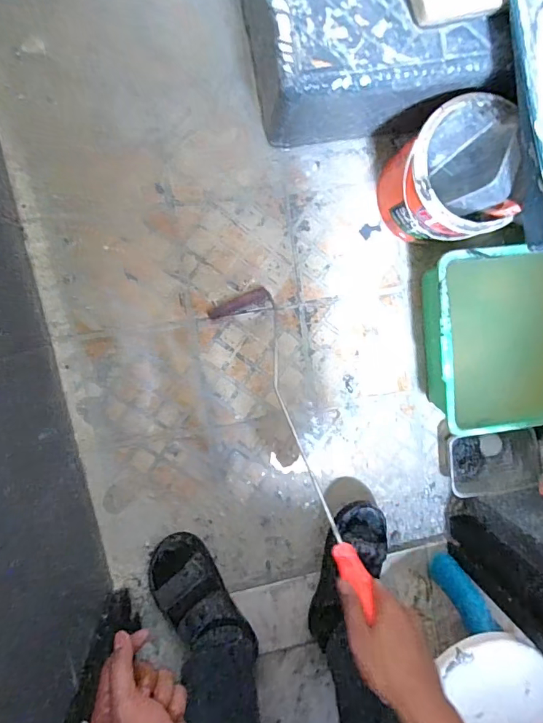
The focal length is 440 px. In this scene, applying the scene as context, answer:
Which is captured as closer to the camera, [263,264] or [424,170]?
[424,170]

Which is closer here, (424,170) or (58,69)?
(424,170)

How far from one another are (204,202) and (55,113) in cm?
27.3

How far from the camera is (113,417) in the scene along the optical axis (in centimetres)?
78.7

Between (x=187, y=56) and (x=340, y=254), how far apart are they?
0.423 metres

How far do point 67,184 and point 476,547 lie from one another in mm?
966

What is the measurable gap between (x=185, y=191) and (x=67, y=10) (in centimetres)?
32.4

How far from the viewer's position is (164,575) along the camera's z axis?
0.820 meters

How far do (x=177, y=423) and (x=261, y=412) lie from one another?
156 millimetres

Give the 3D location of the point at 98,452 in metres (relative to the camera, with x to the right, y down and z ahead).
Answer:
(-0.311, 0.163, 0.788)

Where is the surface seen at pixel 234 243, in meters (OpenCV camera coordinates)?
(-0.065, -0.211, 0.783)

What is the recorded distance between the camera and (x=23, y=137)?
70.5 cm

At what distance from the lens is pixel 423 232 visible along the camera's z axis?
0.730 metres

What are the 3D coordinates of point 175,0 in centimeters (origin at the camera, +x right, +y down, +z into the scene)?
(-15.7, -59.3, 72.1)

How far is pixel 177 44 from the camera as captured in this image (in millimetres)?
737

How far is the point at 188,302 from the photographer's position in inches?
30.84

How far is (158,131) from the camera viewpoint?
2.464 feet

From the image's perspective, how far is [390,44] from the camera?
0.579 meters

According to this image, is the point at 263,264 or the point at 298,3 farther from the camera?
the point at 263,264

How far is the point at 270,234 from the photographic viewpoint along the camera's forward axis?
786mm

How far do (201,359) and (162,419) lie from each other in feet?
0.430

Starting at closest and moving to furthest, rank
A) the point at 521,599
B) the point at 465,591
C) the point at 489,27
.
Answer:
1. the point at 489,27
2. the point at 521,599
3. the point at 465,591

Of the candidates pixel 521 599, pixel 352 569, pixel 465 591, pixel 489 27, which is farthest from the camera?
pixel 465 591
